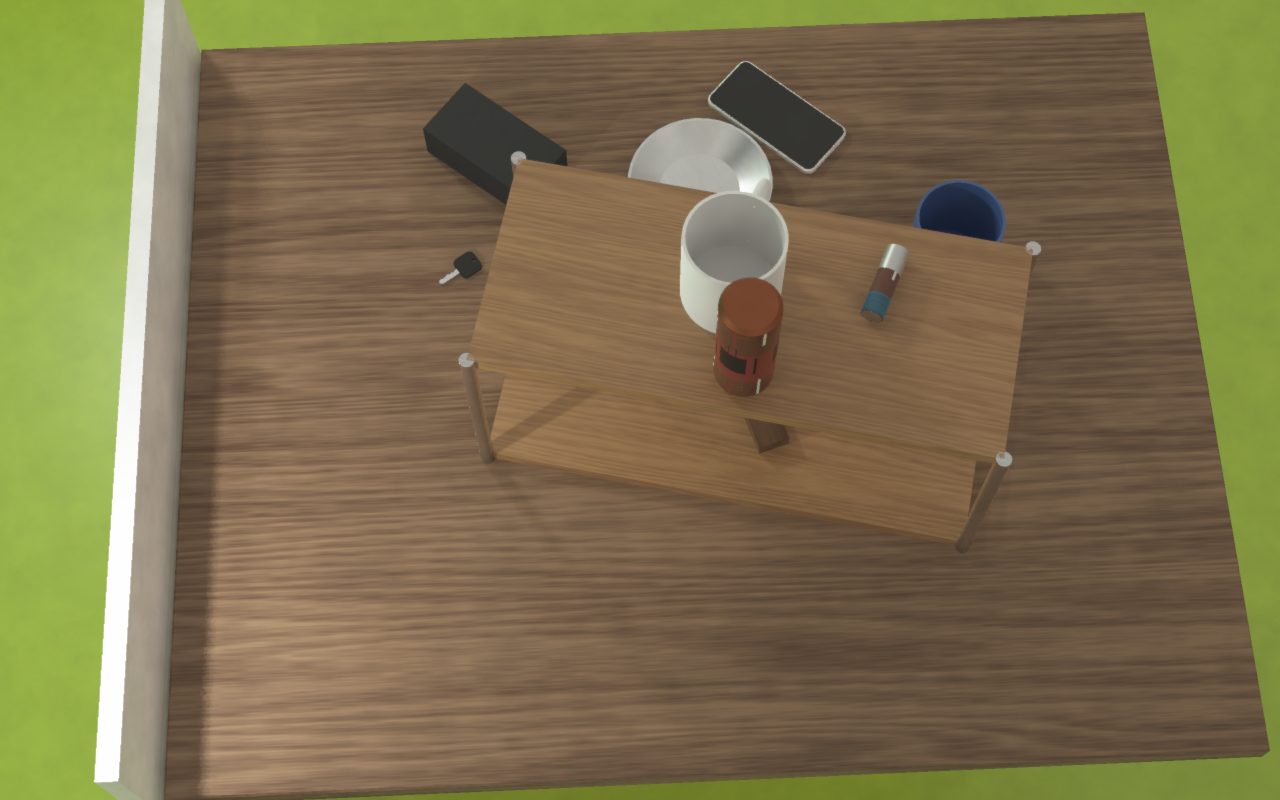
The Euclidean distance from pixel (x=1151, y=210) to the key @ (x=464, y=267) measures 0.72 m.
The direct distance between the box @ (x=485, y=141) and the phone @ (x=776, y=117) works out to 0.31 m.
The z-distance from the camera to the key @ (x=464, y=267) is 1.99 m.
